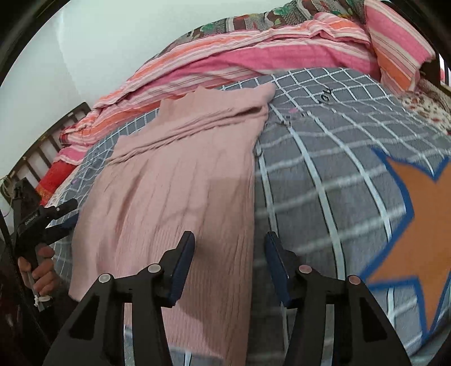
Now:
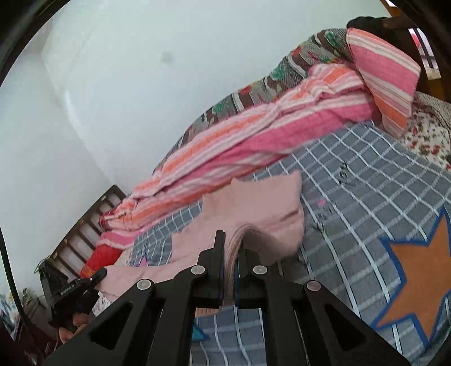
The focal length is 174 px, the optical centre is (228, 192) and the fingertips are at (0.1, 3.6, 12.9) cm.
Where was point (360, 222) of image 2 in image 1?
[342, 129]
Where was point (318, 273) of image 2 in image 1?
[275, 167]
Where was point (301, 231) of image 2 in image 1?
[260, 127]
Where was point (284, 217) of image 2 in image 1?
[242, 113]
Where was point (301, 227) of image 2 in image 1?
[261, 124]
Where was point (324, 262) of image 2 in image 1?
[286, 157]
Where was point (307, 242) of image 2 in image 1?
[265, 136]
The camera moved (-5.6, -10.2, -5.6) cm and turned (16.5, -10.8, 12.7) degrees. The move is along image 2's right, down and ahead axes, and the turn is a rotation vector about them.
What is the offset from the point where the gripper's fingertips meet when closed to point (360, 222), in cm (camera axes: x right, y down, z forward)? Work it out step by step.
Same point in image 1: (342, 129)
Lens distortion: too large to triangulate
Depth ≈ 20.4 cm
Right of the camera ≈ 19.8 cm
Down from the camera ≈ 4.6 cm
From the fingertips = (right, down, depth) - fingertips = (19.8, 4.6, 20.4) - (0.1, 3.6, 12.9) = (19.7, 1.0, 7.5) cm
Would the fingertips close on that exact spot? no
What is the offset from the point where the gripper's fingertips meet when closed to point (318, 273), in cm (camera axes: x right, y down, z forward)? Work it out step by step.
Same point in image 1: (275, 167)
Lens distortion: too large to triangulate
Depth ≈ 19.5 cm
Right of the camera ≈ 12.2 cm
Down from the camera ≈ 11.0 cm
From the fingertips = (right, down, depth) - fingertips = (12.2, 11.0, 19.5) - (0.1, 3.6, 12.9) = (12.1, 7.4, 6.6) cm
Would the fingertips close on that exact spot? no
